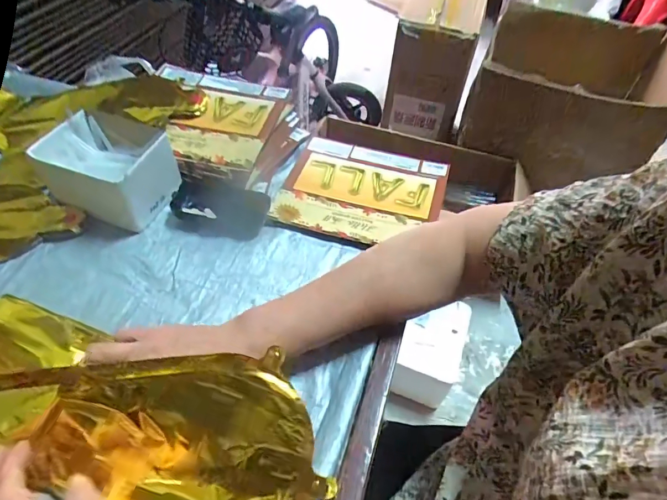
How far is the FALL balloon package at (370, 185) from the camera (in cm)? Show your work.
Edges: (286, 178), (440, 212)
Physical span ≈ 19.6 cm
Span in pixels = √((440 - 286)² + (212 - 178)²) = 158 px
Focal length ≈ 420 px
Depth = focal length · physical span / span in pixels = 420 · 19.6 / 158 = 52.1 cm
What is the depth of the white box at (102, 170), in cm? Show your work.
Edges: (36, 140), (169, 203)
Physical span ≈ 16.9 cm
Span in pixels = √((169 - 36)² + (203 - 140)²) = 147 px
Depth = focal length · physical span / span in pixels = 420 · 16.9 / 147 = 48.3 cm
